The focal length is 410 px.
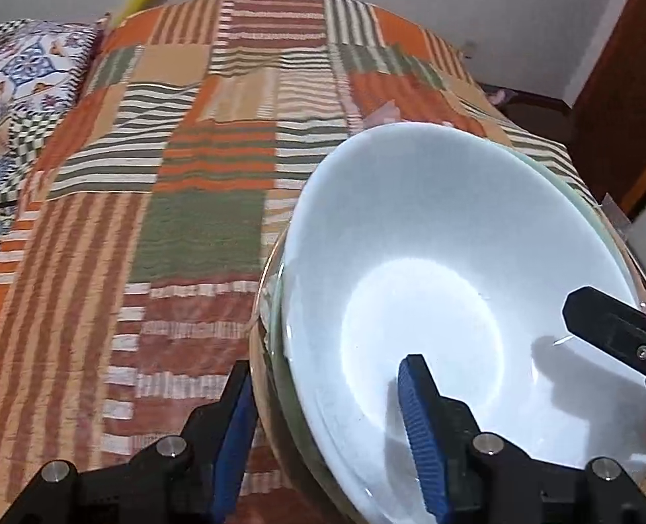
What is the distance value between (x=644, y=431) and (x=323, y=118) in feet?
1.361

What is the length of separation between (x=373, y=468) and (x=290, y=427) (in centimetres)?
3.8

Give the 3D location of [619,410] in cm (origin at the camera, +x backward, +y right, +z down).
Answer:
(-11.5, 11.1, 5.6)

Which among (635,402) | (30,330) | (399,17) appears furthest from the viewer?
(399,17)

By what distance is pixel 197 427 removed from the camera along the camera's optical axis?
83 mm

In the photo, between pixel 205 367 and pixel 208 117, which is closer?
pixel 205 367

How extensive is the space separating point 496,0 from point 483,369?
190.8 cm

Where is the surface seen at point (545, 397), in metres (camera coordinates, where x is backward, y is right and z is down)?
(-0.137, 0.087, 0.054)

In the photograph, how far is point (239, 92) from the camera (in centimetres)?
48.4

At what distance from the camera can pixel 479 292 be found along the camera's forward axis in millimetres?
155

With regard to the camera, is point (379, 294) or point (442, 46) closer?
point (379, 294)

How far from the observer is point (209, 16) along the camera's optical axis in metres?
0.633

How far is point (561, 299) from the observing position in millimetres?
145

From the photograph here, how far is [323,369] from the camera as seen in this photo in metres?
0.114

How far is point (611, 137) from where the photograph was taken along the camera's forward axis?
66.86 inches

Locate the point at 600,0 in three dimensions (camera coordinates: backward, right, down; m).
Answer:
(-1.436, 1.459, -1.395)

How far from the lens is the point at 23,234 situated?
30.9 cm

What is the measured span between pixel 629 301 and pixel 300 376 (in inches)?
5.18

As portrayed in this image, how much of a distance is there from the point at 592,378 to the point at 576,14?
2.269m

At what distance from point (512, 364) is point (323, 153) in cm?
29.9

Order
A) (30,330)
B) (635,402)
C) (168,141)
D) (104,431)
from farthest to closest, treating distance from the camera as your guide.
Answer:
1. (168,141)
2. (30,330)
3. (104,431)
4. (635,402)

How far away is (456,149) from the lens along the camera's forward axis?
136 mm
